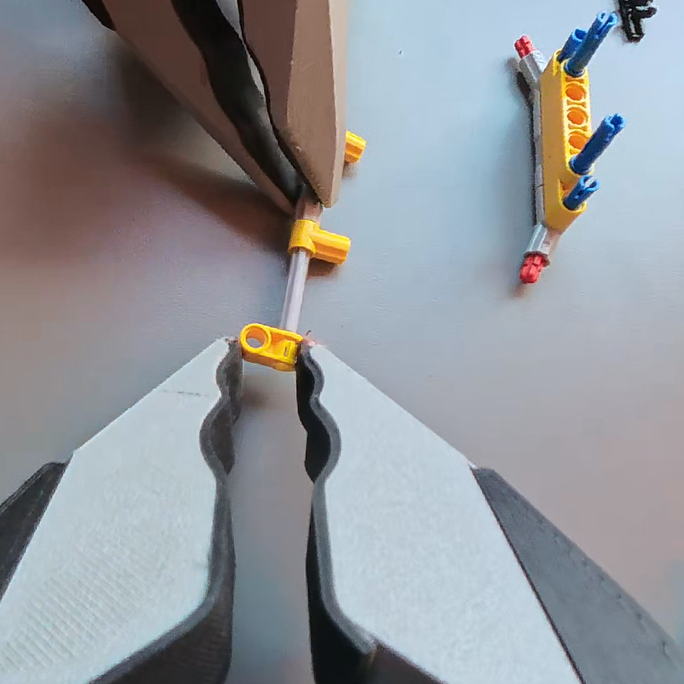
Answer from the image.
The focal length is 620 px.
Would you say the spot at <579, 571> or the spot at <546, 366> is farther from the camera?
The spot at <546, 366> sits farther back.
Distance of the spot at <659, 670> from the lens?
The spot at <659, 670> sits about 3 inches away.
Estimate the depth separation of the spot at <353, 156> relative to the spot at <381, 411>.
I'd say 3 inches.
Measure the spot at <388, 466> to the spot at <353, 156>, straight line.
I'd say 4 inches.
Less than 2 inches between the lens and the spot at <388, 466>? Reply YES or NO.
NO
